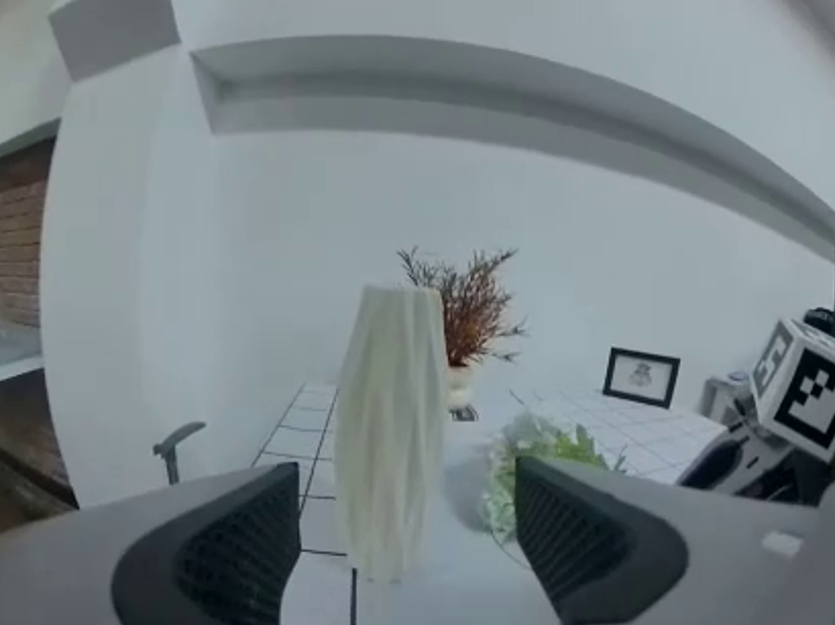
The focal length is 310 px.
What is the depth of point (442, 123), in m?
0.67
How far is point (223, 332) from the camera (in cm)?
70.3
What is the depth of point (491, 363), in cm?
75.0
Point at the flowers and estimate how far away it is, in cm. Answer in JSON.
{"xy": [502, 471], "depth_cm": 26.0}
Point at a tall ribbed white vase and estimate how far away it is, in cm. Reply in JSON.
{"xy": [390, 414], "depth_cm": 15.9}
